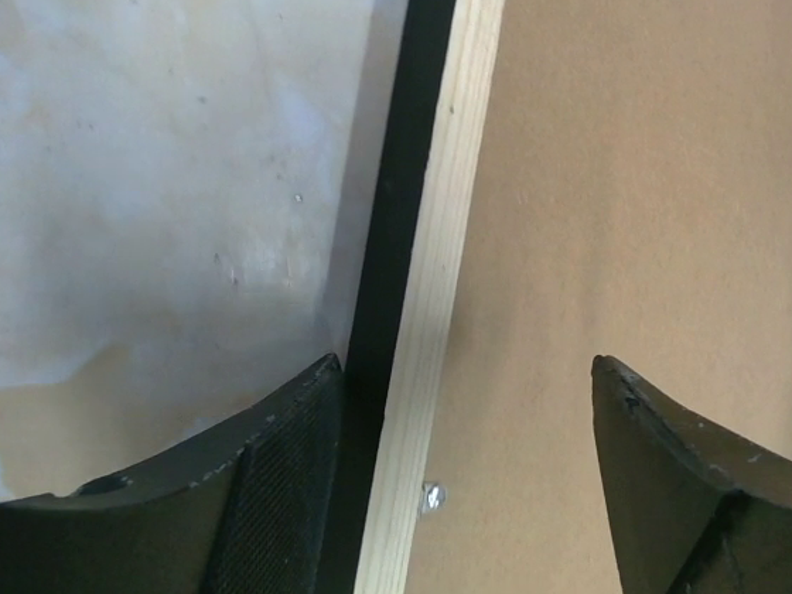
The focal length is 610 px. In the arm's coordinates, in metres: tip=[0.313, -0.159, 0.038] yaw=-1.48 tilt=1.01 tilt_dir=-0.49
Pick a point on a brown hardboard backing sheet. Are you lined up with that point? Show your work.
Brown hardboard backing sheet: at (679, 119)
Where the gripper would land if lowered vertically: (434, 363)
Gap right in the picture: about 0.114 m
Gap up in the picture: about 0.077 m
Picture right, in the arm's axes = (cos(yaw), sin(yaw)) = (cos(-1.48), sin(-1.48)) = (0.091, -0.996)
Picture up, in the arm's axes = (-sin(yaw), cos(yaw)) = (0.996, 0.091)
Move = gap right * picture right + gap up * picture up = 0.114 * (0.091, -0.996) + 0.077 * (0.996, 0.091) = (0.087, -0.107) m
Goal = tip + move = (0.313, -0.159) + (0.087, -0.107) = (0.400, -0.266) m
Distance to move = sqrt(0.087^2 + (-0.107)^2) = 0.138 m
Lined up (within 0.02 m)? 0.138 >= 0.02, so no
